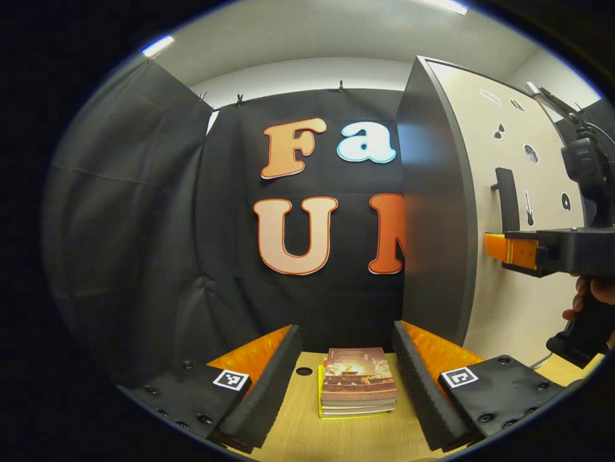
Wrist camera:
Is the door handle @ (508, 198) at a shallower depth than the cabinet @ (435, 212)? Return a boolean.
True
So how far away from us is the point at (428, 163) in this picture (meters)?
0.331
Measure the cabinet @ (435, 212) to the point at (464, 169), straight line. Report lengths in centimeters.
12.5
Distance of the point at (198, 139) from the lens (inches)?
31.5
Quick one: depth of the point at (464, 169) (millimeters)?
209
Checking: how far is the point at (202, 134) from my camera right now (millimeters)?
822
